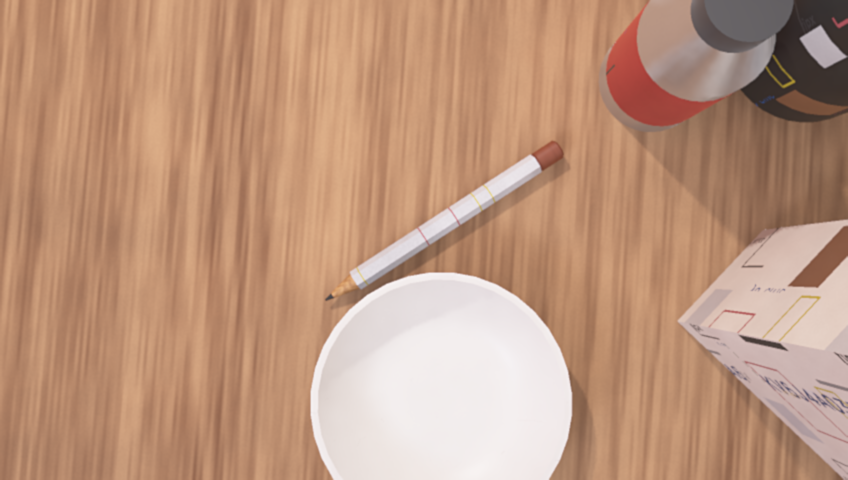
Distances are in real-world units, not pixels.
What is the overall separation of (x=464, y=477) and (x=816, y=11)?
0.24 meters

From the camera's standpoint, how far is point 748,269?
0.33m

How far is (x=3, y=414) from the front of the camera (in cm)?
35.5

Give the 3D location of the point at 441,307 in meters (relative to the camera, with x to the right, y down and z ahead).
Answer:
(0.008, 0.031, 0.347)

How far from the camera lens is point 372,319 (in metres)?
0.34

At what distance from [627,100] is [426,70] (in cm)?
9.6

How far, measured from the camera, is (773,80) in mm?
327

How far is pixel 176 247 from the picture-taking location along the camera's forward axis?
0.36 metres

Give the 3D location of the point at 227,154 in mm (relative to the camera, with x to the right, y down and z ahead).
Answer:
(-94, -41, 360)

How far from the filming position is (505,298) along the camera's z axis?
33.2 cm

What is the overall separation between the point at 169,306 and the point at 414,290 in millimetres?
119

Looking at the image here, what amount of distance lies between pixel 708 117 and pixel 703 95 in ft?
0.27

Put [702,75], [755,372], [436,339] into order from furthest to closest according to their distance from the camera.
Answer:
[436,339], [755,372], [702,75]

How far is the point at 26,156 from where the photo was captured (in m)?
0.36

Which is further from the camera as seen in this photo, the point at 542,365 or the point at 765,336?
the point at 542,365

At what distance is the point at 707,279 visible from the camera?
35.8 centimetres

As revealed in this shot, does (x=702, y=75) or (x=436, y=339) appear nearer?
(x=702, y=75)
